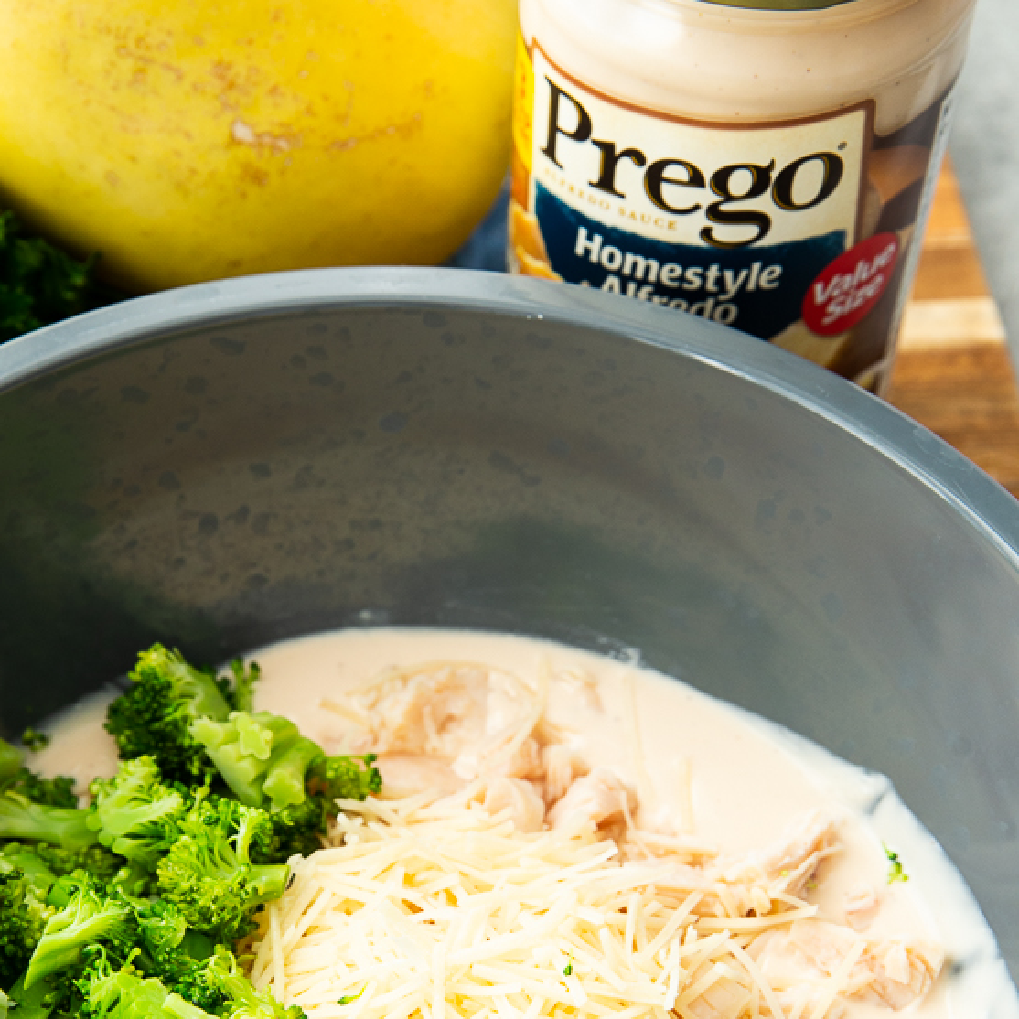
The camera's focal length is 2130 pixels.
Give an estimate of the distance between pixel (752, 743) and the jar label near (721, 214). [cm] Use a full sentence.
A straight line from pixel (752, 743) to the jar label near (721, 214) would be 13.4 centimeters long.

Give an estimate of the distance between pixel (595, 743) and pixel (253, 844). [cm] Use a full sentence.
A straight line from pixel (595, 743) to pixel (253, 844) would be 10.4 centimeters long.

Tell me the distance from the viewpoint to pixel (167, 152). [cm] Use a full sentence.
From the lens, pixel (167, 152) is about 51.7 centimeters away.

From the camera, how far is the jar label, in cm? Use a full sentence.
The distance from the camera to the jar label is 48.1 centimeters.

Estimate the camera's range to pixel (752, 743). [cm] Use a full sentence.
From the viewpoint of this photo, pixel (752, 743) is 53.9 centimeters away.

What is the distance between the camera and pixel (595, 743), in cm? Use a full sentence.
The range from the camera to pixel (595, 743) is 54.4 centimeters.

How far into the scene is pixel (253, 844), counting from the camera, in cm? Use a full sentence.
Pixel (253, 844) lies at roughly 48.8 centimeters from the camera.

